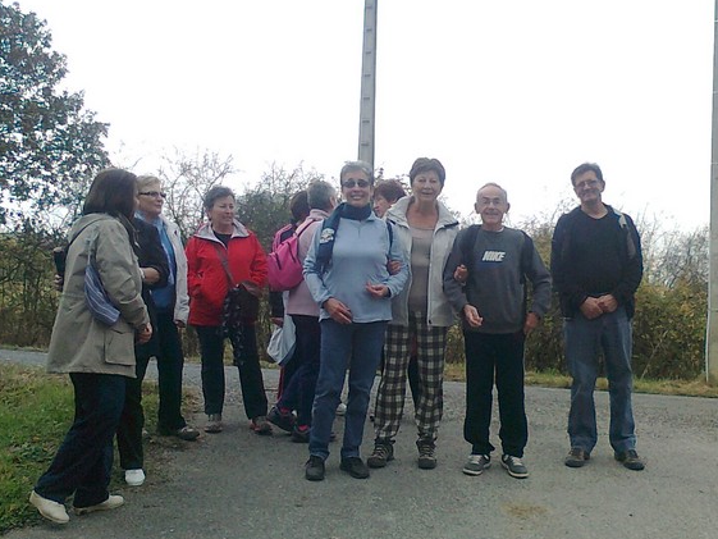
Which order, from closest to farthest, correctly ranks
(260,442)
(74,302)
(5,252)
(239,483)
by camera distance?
1. (74,302)
2. (239,483)
3. (260,442)
4. (5,252)

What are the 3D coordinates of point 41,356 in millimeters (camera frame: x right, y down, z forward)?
(-4927, 1349, 12291)

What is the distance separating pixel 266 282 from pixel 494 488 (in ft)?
7.85

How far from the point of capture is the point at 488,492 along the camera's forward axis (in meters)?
4.71

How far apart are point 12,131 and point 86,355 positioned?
1854 cm

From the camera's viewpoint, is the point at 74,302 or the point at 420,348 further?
the point at 420,348

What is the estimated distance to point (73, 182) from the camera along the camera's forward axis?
20.9 metres

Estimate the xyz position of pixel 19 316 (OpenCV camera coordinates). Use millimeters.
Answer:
(-8155, 1136, 19004)

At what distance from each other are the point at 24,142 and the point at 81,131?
146 centimetres

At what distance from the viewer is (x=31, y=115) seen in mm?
20409

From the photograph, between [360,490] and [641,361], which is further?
[641,361]

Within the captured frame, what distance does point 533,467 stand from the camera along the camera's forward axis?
5.31 metres

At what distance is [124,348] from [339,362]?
139 centimetres

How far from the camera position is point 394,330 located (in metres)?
5.26

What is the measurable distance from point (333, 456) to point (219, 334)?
133cm

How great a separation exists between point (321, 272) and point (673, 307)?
8513 millimetres

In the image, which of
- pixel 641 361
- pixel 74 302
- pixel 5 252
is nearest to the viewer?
pixel 74 302

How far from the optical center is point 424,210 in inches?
214

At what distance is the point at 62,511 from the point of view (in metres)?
3.99

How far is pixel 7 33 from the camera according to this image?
2052 cm

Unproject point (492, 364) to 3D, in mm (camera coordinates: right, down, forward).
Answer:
(877, 623, 5257)

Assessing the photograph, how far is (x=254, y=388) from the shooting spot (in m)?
6.19

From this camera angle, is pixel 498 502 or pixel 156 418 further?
pixel 156 418
